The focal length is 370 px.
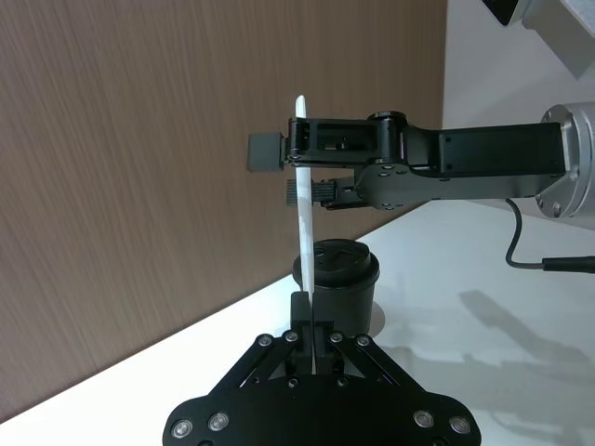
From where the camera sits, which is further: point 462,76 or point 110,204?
point 462,76

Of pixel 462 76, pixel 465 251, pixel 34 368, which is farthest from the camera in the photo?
pixel 462 76

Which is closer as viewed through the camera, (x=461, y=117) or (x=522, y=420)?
(x=522, y=420)

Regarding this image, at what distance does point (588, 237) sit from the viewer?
0.568 meters

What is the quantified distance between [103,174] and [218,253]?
0.169m

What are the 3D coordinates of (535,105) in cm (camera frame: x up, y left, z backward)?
(19.1, -38.1, -57.9)

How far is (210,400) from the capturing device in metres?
0.117

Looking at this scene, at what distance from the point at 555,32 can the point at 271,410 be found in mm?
243

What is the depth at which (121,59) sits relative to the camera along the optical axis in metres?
0.344

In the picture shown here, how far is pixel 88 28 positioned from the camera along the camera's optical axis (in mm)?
322

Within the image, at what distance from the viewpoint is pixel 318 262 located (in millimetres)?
370

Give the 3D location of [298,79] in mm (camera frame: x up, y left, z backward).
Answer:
(191, -3, -478)

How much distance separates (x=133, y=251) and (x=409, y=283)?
0.355 m

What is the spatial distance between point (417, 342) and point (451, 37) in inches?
21.03

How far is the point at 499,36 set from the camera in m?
0.583

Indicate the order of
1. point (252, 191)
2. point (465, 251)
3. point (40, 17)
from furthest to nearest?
point (465, 251) > point (252, 191) > point (40, 17)

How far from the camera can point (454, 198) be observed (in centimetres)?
20.5

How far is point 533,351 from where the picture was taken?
373 mm

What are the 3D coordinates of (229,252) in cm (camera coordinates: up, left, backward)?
(-3.7, 8.9, -48.6)

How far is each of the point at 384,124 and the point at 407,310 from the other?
342 mm

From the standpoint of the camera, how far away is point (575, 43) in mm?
195

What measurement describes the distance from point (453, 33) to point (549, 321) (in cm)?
49.7

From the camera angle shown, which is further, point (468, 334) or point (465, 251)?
point (465, 251)
